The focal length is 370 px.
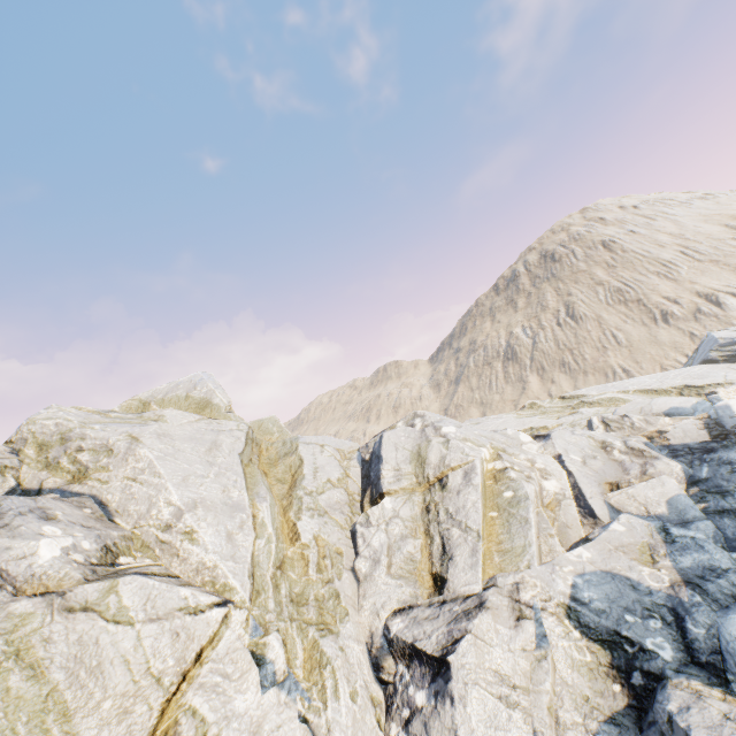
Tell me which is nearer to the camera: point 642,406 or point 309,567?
point 309,567

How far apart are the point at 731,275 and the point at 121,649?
80.8 metres

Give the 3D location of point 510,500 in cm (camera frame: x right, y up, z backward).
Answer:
(456, -426, -1180)

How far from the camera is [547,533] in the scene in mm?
11094

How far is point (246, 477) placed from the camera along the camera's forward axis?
12984 mm

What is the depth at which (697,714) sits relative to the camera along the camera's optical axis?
5902 mm

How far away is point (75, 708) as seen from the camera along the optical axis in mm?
6465

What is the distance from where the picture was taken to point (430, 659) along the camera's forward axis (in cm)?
832

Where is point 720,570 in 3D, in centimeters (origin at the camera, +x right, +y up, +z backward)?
(832, -479, -869)

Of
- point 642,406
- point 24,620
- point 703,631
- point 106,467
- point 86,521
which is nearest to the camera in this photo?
point 24,620

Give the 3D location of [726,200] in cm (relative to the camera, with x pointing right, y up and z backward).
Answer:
(7538, 3521, -7744)

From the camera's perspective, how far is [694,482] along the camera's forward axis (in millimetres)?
13461

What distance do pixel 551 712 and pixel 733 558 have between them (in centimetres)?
596

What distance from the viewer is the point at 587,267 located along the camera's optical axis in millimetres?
78562

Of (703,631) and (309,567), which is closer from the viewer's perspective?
(703,631)

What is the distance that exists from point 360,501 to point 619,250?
8512 cm

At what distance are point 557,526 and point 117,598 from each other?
483 inches

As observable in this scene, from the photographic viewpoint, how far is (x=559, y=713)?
7223 millimetres

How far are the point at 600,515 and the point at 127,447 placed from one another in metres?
15.2

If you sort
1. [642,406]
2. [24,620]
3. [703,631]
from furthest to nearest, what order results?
[642,406]
[703,631]
[24,620]

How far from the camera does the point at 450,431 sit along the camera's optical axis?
14953mm

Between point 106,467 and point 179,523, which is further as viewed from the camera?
point 106,467

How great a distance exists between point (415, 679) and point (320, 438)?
9818mm
